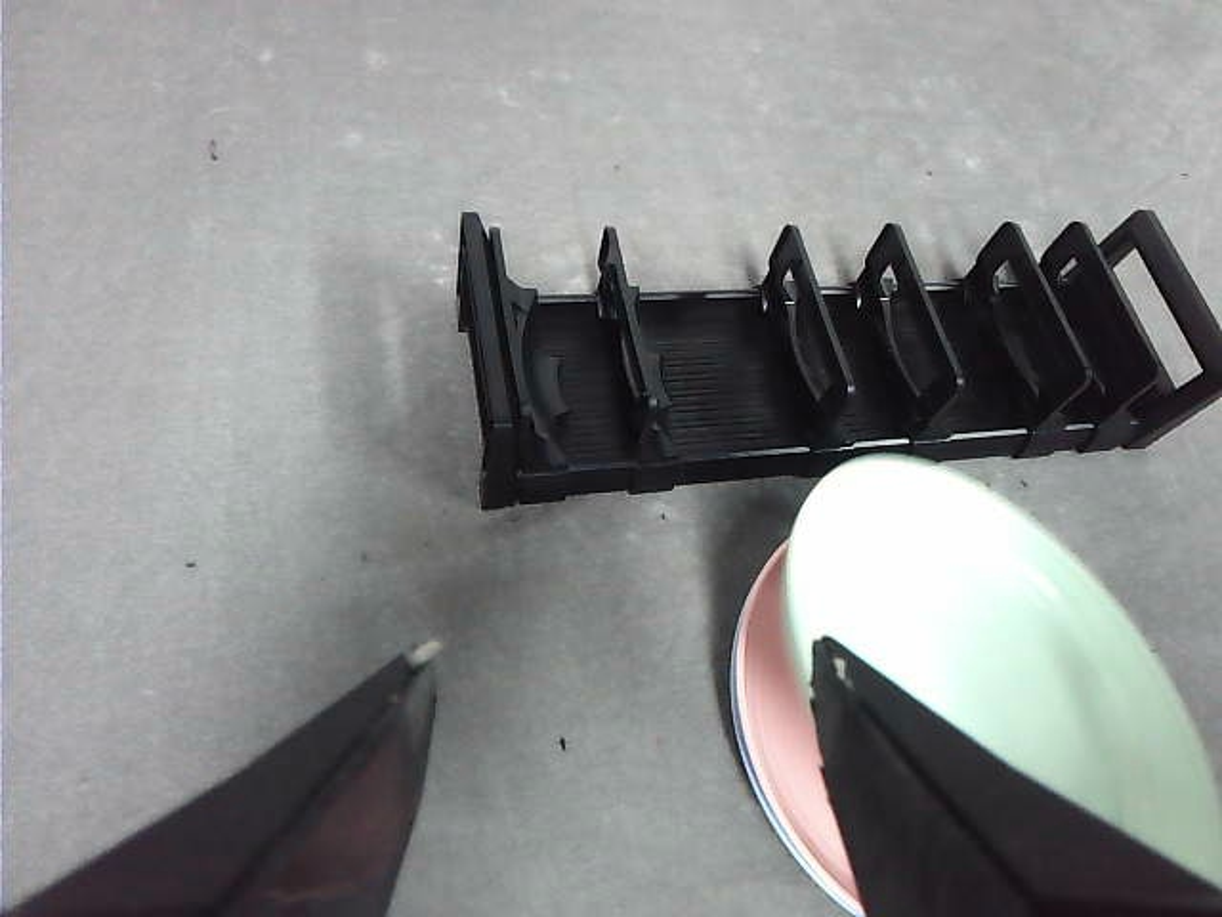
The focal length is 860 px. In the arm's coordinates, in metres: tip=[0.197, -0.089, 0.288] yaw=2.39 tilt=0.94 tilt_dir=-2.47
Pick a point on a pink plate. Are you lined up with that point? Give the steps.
Pink plate: at (762, 660)
Spot straight below the gripper: (498, 893)
Error right in the picture ~ 0.111 m
Error up in the picture ~ 0.094 m
Picture right, in the arm's axes = (cos(yaw), sin(yaw)) = (cos(2.39), sin(2.39)) = (-0.731, 0.683)
Picture up, in the arm's axes = (-sin(yaw), cos(yaw)) = (-0.683, -0.731)
Move = error right * picture right + error up * picture up = 0.111 * (-0.731, 0.683) + 0.094 * (-0.683, -0.731) = (-0.145, 0.007) m
Goal = tip + move = (0.197, -0.089) + (-0.145, 0.007) = (0.052, -0.082) m
Distance to move = sqrt((-0.145)**2 + 0.007**2) = 0.145 m
Lined up (within 0.02 m)? 0.145 >= 0.02, so no
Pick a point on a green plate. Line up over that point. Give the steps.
Green plate: at (974, 612)
Spot straight below the gripper: (498, 893)
Error right in the picture ~ 0.200 m
Error up in the picture ~ 0.110 m
Picture right, in the arm's axes = (cos(yaw), sin(yaw)) = (cos(2.39), sin(2.39)) = (-0.731, 0.683)
Picture up, in the arm's axes = (-sin(yaw), cos(yaw)) = (-0.683, -0.731)
Move = error right * picture right + error up * picture up = 0.200 * (-0.731, 0.683) + 0.110 * (-0.683, -0.731) = (-0.221, 0.056) m
Goal = tip + move = (0.197, -0.089) + (-0.221, 0.056) = (-0.024, -0.033) m
Distance to move = sqrt((-0.221)**2 + 0.056**2) = 0.228 m
Lined up to begin with (within 0.02 m)? 0.228 >= 0.02, so no
